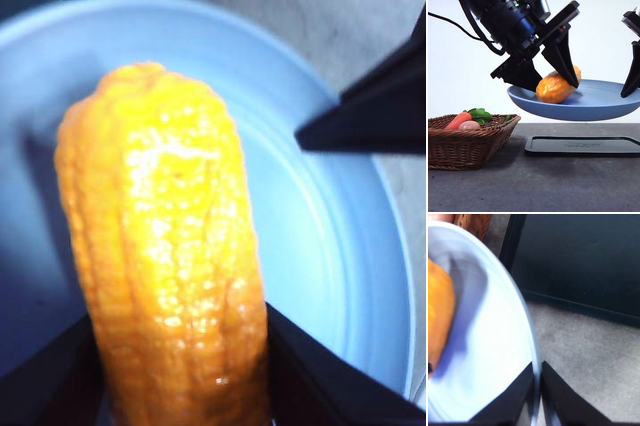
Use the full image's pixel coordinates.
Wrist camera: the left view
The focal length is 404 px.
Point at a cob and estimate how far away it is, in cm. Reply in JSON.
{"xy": [161, 251], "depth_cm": 8.7}
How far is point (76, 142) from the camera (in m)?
0.09
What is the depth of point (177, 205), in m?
0.09
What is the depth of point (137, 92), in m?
0.09
